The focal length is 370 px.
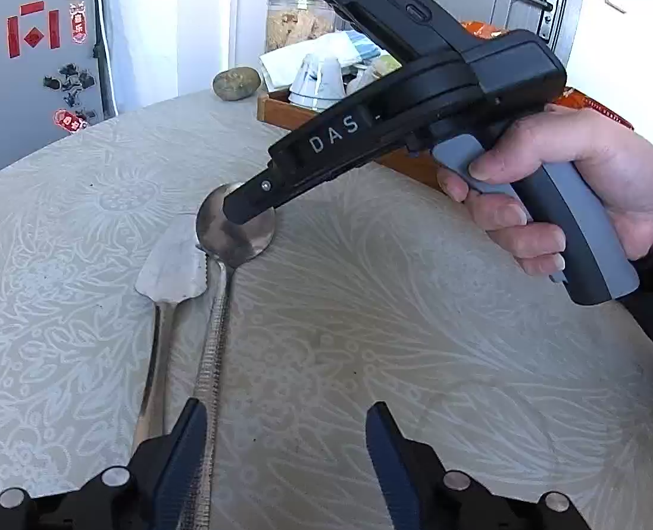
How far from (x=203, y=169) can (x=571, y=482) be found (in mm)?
316

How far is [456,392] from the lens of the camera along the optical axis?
0.501ft

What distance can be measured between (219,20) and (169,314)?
0.873 metres

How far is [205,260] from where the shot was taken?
187mm

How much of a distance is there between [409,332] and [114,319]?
0.471 feet

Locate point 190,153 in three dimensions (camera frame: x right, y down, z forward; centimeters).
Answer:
(-11.5, -10.1, 29.4)

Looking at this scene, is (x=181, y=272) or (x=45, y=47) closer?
(x=181, y=272)

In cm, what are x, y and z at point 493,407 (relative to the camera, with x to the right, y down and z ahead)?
(8.0, 6.3, 14.9)

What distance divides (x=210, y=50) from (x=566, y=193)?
2.896 ft

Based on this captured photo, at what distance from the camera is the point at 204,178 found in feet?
0.859

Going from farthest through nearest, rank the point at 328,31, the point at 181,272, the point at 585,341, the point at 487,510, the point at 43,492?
the point at 328,31 > the point at 585,341 > the point at 181,272 > the point at 43,492 > the point at 487,510

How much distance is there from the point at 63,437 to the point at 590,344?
0.970 feet

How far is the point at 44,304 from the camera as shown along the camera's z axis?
149 millimetres

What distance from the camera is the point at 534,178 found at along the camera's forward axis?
0.455ft

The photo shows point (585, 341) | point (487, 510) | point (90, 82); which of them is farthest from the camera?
point (90, 82)

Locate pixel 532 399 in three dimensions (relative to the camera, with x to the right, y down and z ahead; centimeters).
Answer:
(10.7, 6.3, 15.5)

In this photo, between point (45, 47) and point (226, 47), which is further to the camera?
point (226, 47)

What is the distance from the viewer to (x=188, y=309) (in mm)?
164

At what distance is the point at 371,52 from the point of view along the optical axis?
398 millimetres

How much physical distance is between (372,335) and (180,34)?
2.650 ft

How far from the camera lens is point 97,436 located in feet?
0.352

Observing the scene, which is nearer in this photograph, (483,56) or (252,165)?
(483,56)

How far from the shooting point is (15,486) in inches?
3.16
